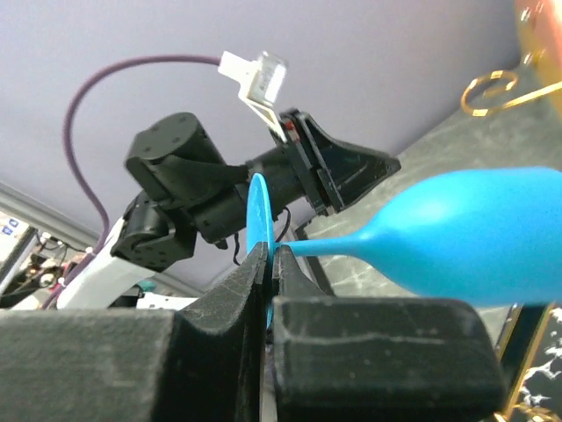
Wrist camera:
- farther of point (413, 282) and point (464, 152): point (464, 152)
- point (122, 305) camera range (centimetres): 49.9
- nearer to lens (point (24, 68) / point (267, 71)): point (267, 71)
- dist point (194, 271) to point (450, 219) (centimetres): 76.7
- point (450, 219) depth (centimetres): 16.4
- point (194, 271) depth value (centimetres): 85.1
